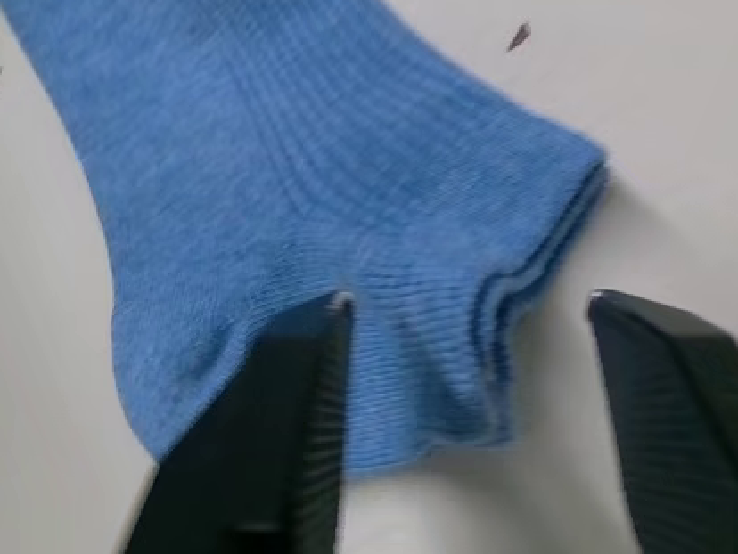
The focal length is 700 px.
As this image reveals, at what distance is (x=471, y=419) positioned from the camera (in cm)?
10.8

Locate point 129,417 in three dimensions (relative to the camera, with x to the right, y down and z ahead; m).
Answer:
(-0.049, 0.029, 0.149)

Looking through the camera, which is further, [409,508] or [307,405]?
[409,508]

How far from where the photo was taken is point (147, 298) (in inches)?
6.02

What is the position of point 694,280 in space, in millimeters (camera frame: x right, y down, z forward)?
(54, 1, 113)

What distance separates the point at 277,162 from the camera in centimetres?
14.6

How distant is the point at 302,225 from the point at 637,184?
0.064 metres

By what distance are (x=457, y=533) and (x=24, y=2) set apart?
18.1cm

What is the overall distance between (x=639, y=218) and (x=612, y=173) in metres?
0.010

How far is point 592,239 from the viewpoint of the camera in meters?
0.122

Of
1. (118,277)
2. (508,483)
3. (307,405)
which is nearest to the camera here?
(307,405)

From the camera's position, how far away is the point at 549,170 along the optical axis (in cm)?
12.0

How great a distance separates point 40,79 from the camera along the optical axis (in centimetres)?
19.0

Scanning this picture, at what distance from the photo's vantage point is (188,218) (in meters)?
0.153

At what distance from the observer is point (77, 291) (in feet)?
0.551

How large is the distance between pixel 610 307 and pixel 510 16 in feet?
0.255

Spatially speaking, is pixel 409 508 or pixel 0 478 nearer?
pixel 409 508

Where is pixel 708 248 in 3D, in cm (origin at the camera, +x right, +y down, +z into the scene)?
(5.7, -0.5, 11.4)

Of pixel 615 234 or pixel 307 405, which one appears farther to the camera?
pixel 615 234

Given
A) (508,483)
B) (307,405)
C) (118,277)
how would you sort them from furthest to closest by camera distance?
(118,277), (508,483), (307,405)

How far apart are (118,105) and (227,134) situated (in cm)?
3.6

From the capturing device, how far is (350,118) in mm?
141

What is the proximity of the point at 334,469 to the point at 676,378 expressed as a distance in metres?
0.037
